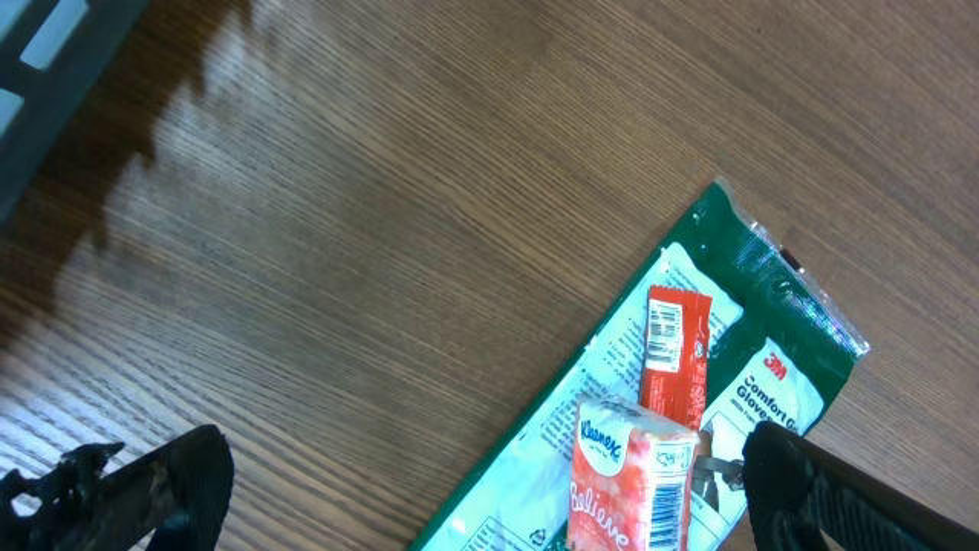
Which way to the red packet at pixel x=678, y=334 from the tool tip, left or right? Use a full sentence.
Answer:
Relative to my fingers, the red packet at pixel x=678, y=334 is on my right.
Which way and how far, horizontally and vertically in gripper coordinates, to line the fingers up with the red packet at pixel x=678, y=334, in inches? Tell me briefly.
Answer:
Go 3.5 inches to the right and 2.2 inches down.
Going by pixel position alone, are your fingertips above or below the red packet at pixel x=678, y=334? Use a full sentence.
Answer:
The fingertips appear below the red packet at pixel x=678, y=334 in the picture.
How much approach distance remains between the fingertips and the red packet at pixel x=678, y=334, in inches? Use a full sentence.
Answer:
Moving straight along its axis, the tool tip reaches the level of the red packet at pixel x=678, y=334 after 5.0 inches.
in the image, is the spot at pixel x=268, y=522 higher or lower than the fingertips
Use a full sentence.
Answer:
In the image, the spot at pixel x=268, y=522 appears lower than the fingertips.
